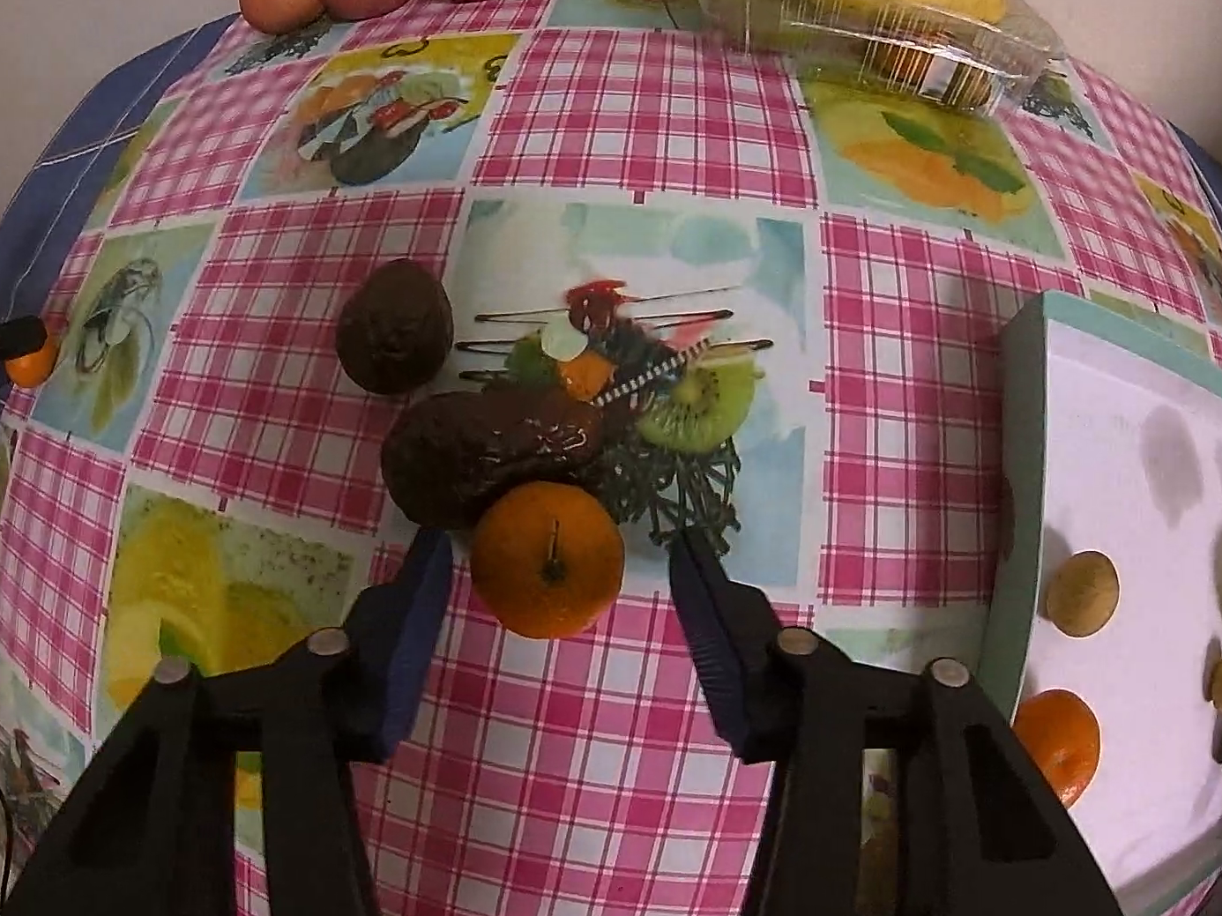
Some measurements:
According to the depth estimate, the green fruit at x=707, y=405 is 5.8 inches from the camera.
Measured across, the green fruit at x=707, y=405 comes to 0.8 inches.
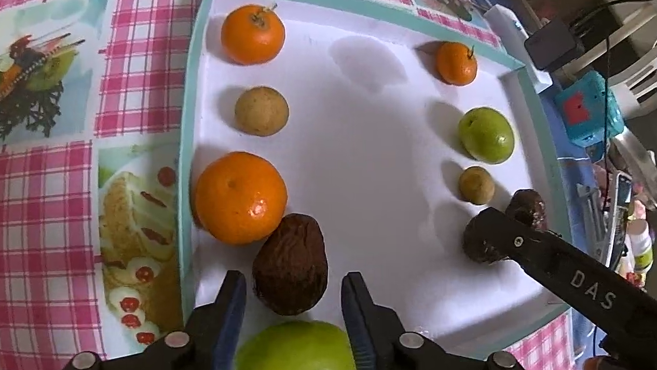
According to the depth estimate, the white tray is 7.1 inches from the camera.
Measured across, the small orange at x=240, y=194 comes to 1.5 inches.
